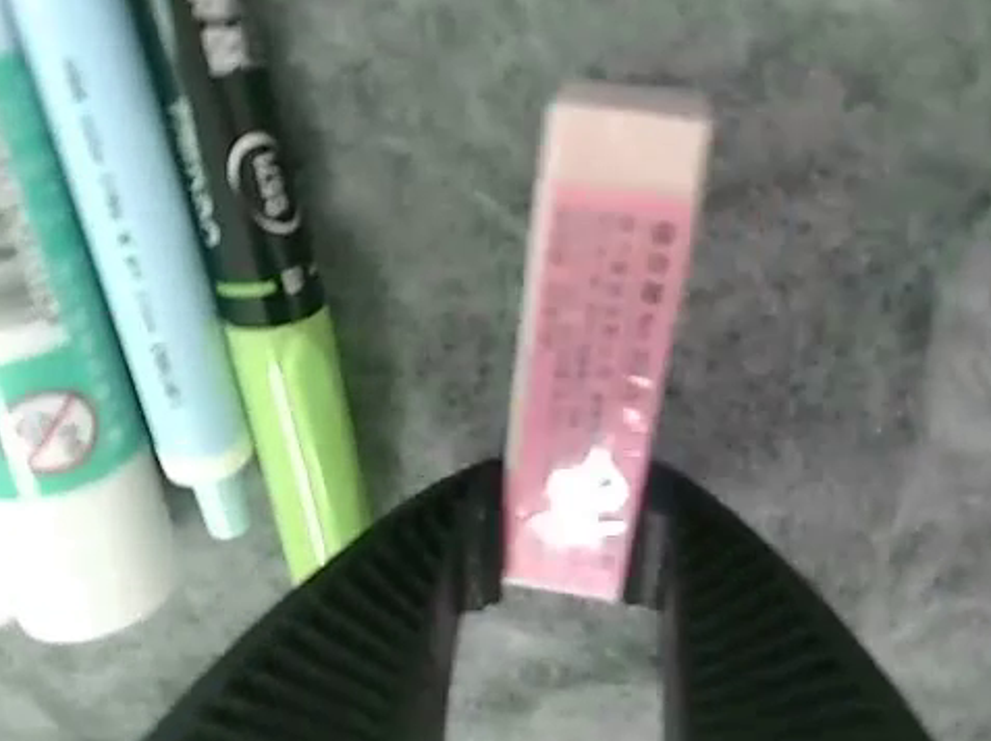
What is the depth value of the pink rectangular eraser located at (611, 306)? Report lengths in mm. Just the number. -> 106
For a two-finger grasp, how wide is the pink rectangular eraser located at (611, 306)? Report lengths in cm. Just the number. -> 1.8
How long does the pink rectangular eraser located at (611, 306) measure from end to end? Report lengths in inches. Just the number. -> 2.5
